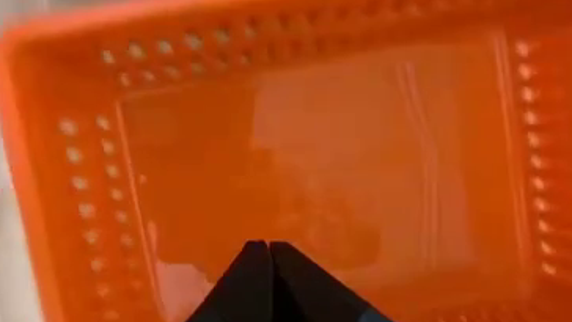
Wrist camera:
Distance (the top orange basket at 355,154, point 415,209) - 5 cm
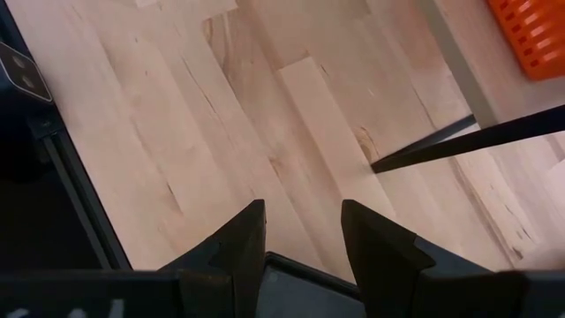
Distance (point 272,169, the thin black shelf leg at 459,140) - 16 cm
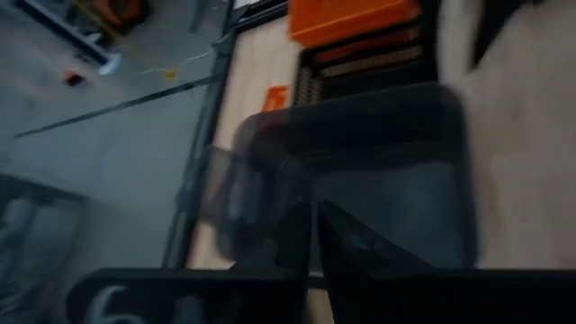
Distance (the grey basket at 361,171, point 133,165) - 233 cm
